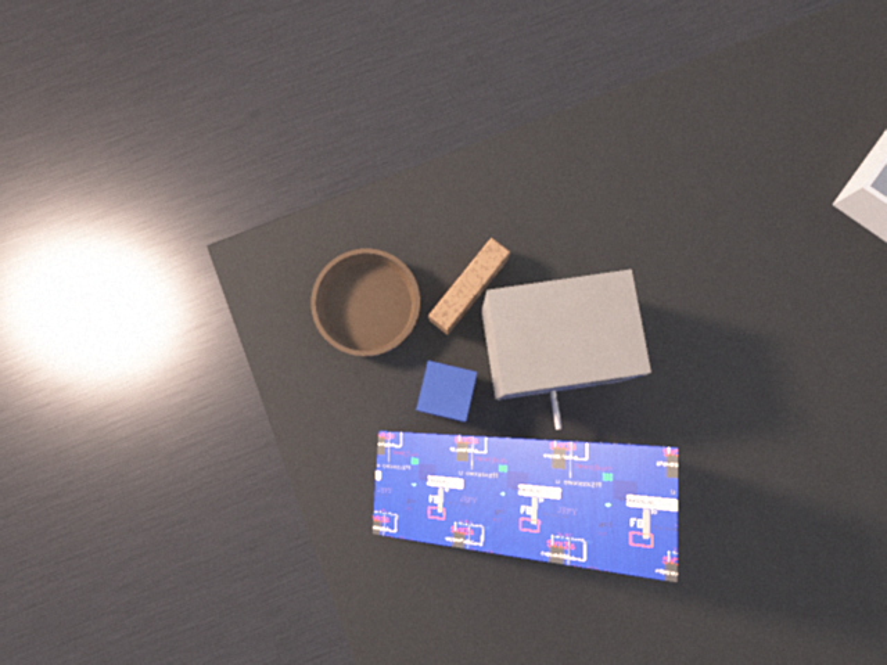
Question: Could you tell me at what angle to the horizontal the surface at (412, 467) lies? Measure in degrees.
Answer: 32

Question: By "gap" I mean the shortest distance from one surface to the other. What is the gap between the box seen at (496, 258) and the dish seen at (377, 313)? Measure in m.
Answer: 0.008

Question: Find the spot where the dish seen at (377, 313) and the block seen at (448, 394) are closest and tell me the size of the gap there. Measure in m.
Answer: 0.023

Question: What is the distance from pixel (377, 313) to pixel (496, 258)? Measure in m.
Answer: 0.091

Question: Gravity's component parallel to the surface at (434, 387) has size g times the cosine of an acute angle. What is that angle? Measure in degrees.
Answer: 90

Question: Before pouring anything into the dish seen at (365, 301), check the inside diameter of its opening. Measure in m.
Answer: 0.067

